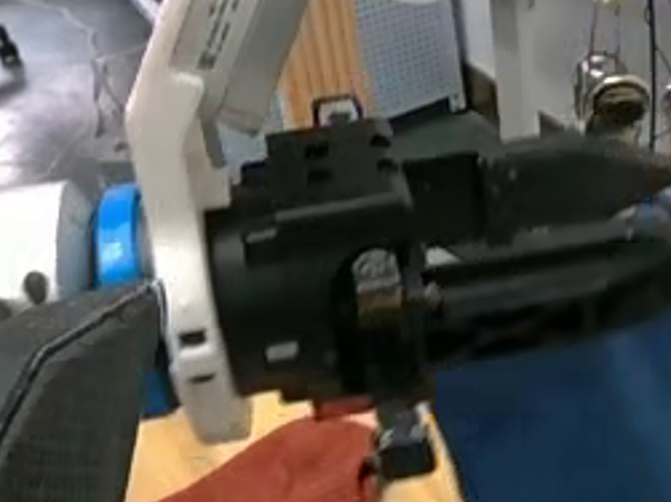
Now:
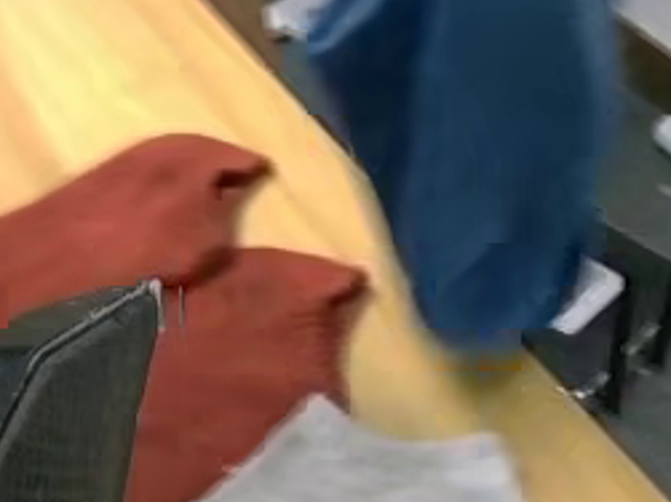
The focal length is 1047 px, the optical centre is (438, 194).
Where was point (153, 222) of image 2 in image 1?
out of view
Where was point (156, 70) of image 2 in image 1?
hidden
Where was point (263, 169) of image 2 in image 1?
hidden
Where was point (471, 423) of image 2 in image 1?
out of view
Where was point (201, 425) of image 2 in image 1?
out of view
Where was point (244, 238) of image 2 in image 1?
out of view
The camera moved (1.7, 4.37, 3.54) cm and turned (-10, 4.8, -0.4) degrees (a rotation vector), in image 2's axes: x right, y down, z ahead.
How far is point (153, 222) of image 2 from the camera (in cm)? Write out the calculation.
In image 1: out of view, so can't triangulate
Depth ≈ 40.3 cm
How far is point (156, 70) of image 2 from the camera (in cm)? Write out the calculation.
In image 1: hidden, so can't triangulate
Depth ≈ 50.3 cm
